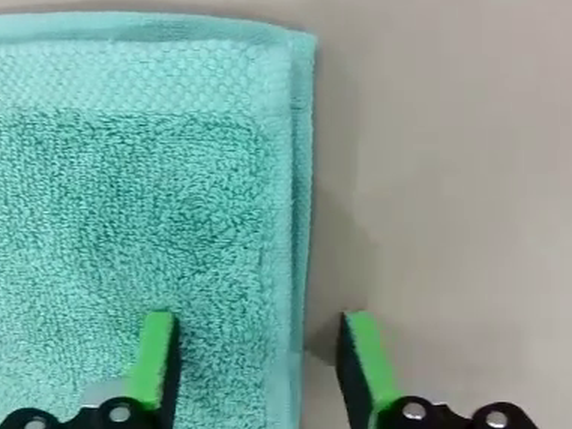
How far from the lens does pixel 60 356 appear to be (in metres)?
0.15

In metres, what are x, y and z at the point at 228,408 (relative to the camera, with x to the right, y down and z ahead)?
(-0.017, 0.059, 0.159)

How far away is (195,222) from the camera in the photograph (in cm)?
13.7

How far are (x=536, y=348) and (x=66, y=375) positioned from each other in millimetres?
151

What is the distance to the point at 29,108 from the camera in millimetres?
126

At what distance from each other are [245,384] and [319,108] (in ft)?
0.27

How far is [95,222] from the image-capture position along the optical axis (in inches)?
5.42

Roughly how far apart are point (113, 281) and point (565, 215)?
12.9cm

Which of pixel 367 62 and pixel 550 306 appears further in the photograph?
pixel 550 306

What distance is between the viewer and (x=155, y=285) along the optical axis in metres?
0.14

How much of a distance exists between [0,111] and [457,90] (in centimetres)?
11.8

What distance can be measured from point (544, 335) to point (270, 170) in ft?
0.34

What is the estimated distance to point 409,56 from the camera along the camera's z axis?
0.13 meters

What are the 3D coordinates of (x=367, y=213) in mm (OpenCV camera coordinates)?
(22, 0, 144)

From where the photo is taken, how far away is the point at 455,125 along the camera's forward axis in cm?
13.5

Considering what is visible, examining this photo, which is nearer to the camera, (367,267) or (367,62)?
(367,62)

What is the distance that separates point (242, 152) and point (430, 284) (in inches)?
2.62

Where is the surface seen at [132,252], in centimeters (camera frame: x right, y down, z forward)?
(-4.0, 1.0, 14.1)

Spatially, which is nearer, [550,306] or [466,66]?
[466,66]

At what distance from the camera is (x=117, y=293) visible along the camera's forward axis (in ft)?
0.48

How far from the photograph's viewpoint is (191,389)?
0.16 meters
